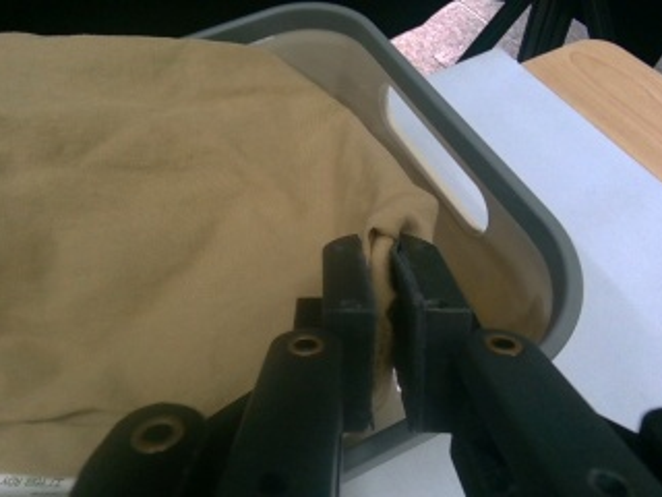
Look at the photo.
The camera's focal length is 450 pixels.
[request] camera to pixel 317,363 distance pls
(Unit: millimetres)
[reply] Around 67 millimetres.
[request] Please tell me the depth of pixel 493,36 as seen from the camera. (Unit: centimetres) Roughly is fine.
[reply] Around 117 centimetres.
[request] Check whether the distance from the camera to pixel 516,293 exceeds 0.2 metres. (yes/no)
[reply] No.
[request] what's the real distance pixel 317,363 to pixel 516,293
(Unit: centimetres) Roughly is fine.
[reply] Around 11 centimetres.
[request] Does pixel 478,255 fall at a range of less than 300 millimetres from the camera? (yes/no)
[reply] Yes.
